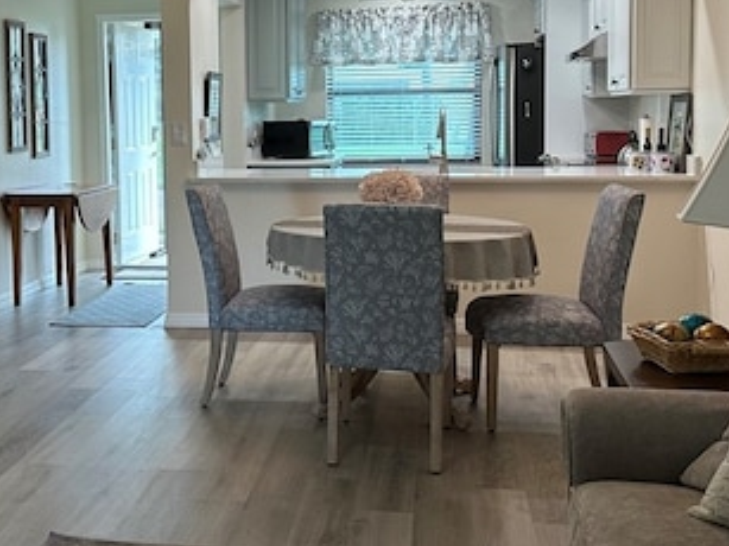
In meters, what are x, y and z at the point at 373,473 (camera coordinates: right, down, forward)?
(0.02, 0.68, 3.52)

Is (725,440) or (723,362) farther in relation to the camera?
(723,362)

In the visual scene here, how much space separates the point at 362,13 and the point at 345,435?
526cm

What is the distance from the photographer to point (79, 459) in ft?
11.6

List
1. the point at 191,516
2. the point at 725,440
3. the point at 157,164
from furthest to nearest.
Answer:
the point at 157,164 → the point at 191,516 → the point at 725,440

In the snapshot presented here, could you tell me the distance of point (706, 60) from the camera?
16.8 feet

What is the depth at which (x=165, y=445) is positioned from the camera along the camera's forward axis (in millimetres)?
3723

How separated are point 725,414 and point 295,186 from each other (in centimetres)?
361

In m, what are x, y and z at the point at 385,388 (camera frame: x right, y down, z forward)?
(0.09, 0.52, 4.68)

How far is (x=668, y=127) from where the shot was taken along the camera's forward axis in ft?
19.8

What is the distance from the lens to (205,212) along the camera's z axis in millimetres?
4085

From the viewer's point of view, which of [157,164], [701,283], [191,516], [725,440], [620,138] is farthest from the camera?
[157,164]

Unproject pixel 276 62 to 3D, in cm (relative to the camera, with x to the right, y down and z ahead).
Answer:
(-71, -171, 796)

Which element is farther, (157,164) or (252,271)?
(157,164)

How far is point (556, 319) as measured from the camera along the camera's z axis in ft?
12.7

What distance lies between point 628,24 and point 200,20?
243 cm

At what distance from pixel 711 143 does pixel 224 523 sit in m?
3.24

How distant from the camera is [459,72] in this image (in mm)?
8602

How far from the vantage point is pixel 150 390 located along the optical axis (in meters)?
4.44

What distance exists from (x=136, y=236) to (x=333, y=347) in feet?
16.4

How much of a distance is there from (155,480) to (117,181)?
15.9ft

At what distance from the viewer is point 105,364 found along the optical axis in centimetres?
489

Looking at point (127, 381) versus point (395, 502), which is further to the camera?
point (127, 381)
